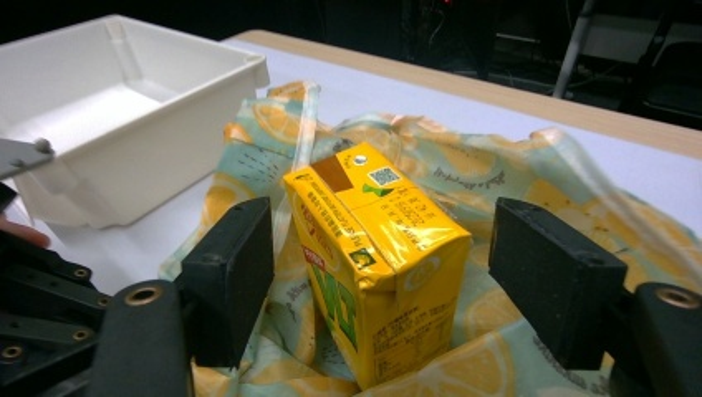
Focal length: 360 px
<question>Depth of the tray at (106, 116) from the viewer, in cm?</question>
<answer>about 42.5 cm</answer>
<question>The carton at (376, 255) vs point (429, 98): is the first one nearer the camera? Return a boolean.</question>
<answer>true</answer>
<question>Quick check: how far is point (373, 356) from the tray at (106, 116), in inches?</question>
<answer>about 17.7 in</answer>
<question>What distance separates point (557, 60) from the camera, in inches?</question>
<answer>about 68.3 in</answer>
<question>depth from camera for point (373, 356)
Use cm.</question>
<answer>about 12.5 cm</answer>
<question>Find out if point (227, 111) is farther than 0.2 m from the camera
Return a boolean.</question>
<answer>true</answer>
